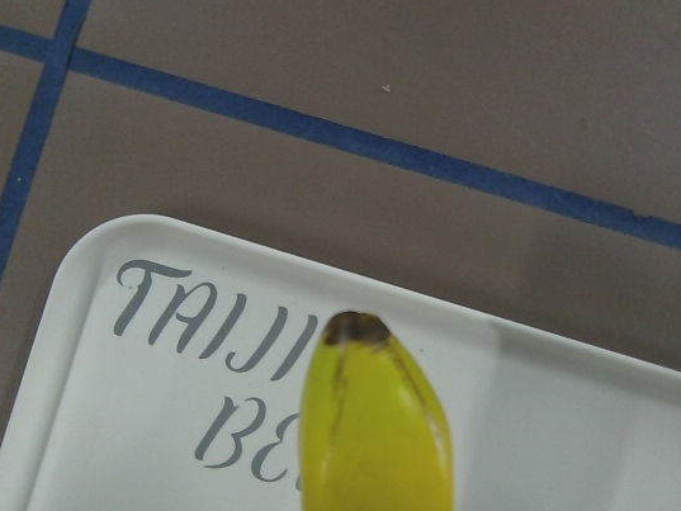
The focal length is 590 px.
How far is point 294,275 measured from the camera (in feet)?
0.734

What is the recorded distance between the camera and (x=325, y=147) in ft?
0.761

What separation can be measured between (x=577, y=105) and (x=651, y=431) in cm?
12.9

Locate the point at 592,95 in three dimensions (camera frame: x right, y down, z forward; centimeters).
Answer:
(9.9, -6.3, 23.6)

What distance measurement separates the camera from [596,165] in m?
0.234

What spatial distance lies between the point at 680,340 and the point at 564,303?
4.7 centimetres

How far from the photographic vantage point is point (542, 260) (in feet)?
0.755

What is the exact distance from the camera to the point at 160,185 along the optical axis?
0.229m

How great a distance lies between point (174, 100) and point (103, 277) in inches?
2.91

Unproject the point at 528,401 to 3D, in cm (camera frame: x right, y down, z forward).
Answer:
(7.1, 5.5, 22.3)

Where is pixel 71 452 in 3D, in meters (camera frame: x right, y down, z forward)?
(-0.101, 0.074, 0.218)

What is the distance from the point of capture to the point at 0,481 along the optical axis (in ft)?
0.695

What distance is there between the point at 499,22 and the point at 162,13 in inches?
5.24

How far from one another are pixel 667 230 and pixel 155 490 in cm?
22.0

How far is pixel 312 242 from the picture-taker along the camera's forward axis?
22.9 centimetres

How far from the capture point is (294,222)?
0.752ft

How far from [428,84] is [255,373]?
13.1 centimetres

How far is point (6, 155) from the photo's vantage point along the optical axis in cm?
22.9
